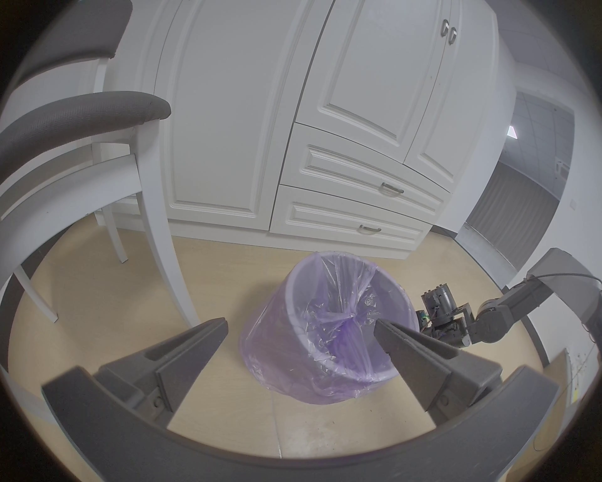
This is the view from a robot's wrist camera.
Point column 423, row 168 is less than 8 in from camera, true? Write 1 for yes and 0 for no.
0
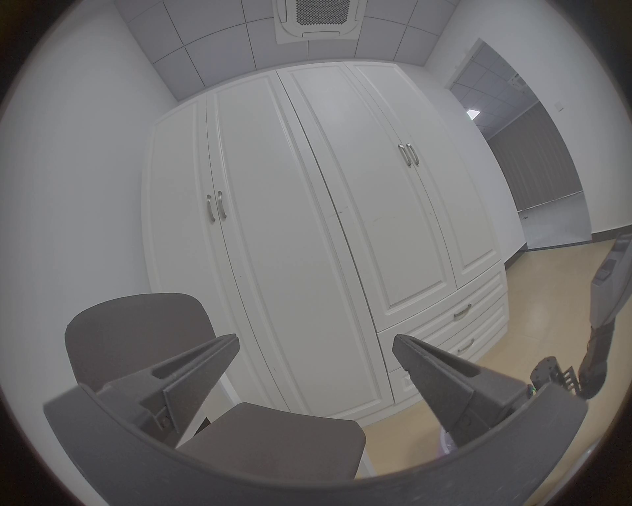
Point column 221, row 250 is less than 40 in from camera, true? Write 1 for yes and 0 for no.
1
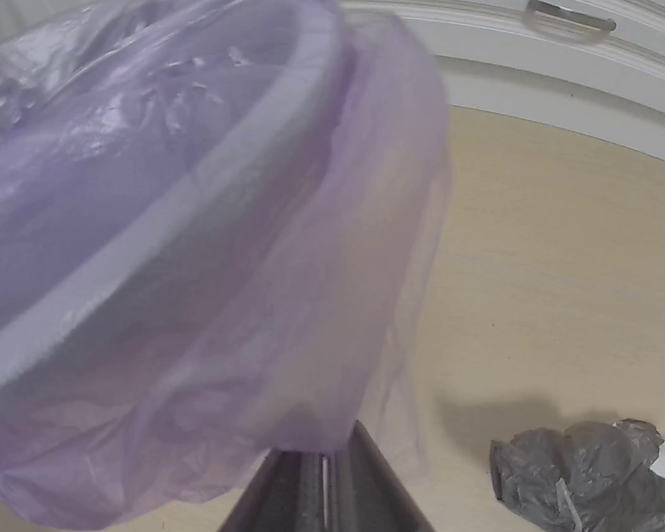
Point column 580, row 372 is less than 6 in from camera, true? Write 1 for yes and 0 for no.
0
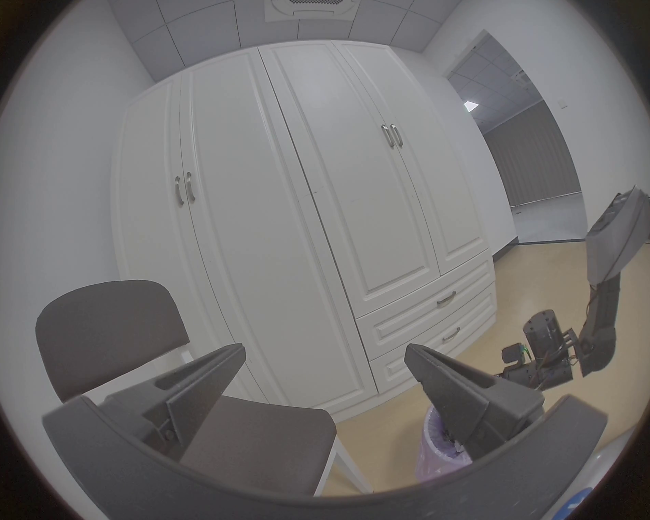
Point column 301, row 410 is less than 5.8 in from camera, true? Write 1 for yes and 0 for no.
0
